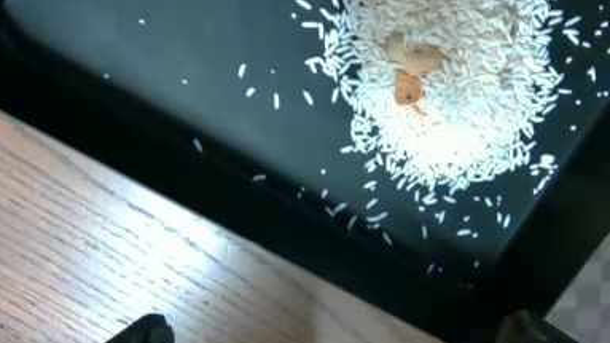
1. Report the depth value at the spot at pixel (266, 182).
Somewhere near 9.3 in.
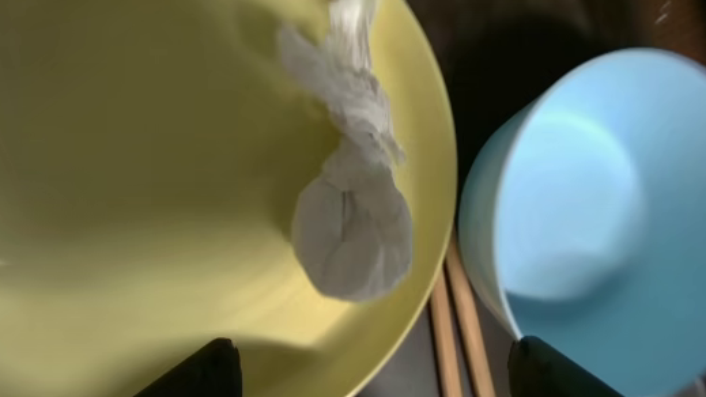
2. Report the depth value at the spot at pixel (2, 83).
Somewhere near 5.5 in.
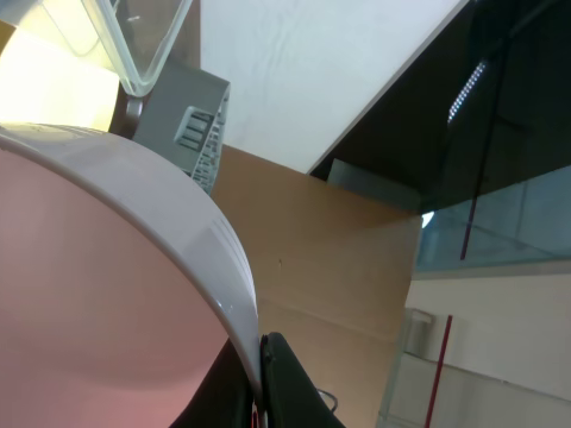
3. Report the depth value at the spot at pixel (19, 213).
Somewhere near 4.3 in.
